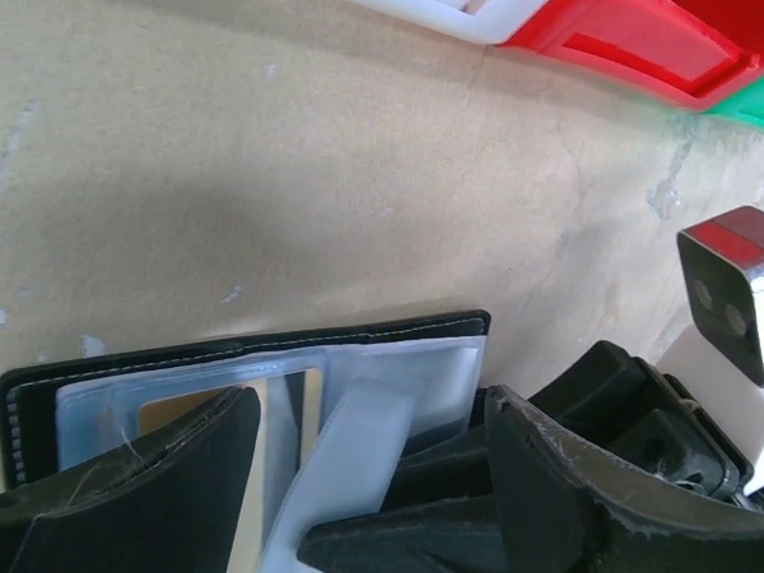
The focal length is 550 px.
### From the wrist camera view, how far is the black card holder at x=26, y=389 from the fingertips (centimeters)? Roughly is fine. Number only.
8

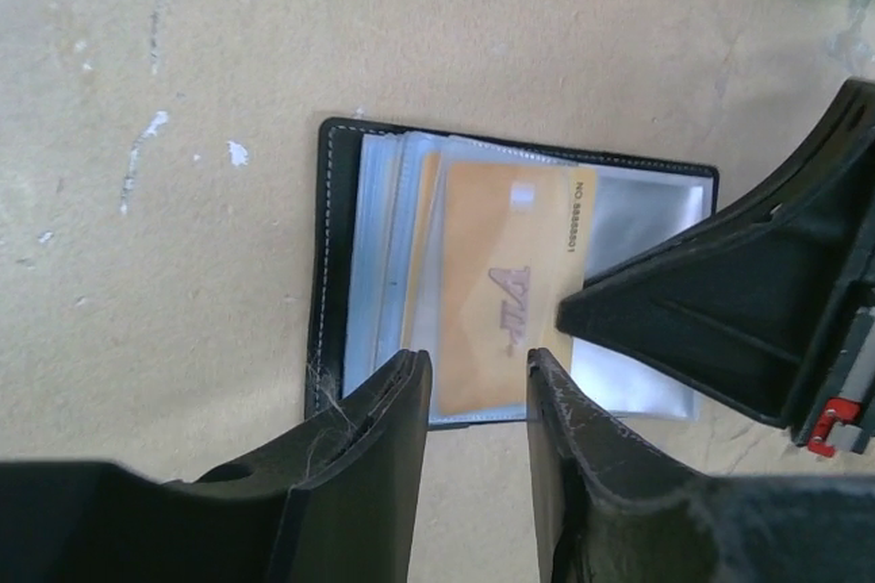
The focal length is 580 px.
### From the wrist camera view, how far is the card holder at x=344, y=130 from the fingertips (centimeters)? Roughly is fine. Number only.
8

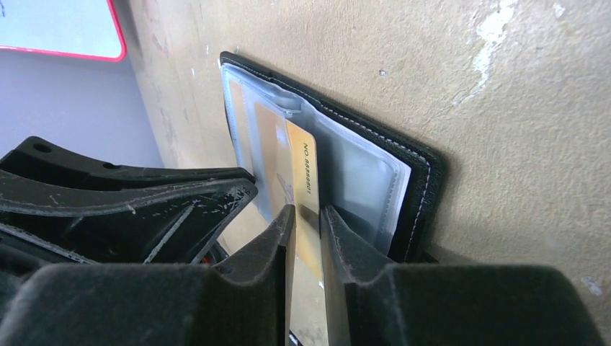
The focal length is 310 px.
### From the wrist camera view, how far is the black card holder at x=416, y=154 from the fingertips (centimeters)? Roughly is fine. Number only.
7

